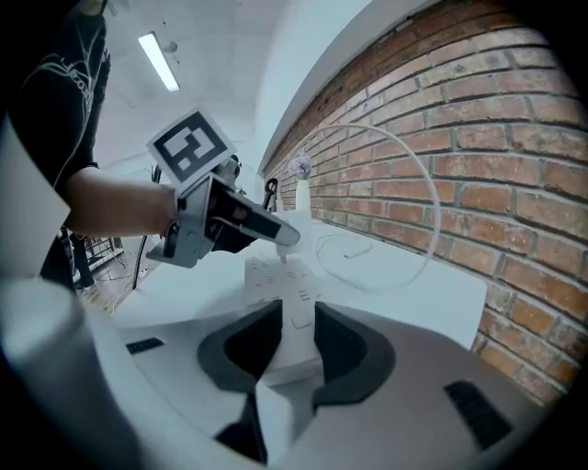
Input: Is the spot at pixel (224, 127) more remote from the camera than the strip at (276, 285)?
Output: Yes.
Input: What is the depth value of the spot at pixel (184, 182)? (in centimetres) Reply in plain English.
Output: The depth of the spot at pixel (184, 182) is 9.5 cm.
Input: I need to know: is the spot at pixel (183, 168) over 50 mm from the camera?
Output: Yes.
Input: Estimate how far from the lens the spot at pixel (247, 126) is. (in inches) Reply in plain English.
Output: The distance between the lens and the spot at pixel (247, 126) is 94.2 in.
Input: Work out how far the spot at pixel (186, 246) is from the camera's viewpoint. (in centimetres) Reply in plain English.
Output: The z-distance from the camera to the spot at pixel (186, 246) is 13.0 cm.
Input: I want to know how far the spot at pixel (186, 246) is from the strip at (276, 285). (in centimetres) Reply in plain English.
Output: The actual distance between the spot at pixel (186, 246) and the strip at (276, 285) is close to 10.8 cm.
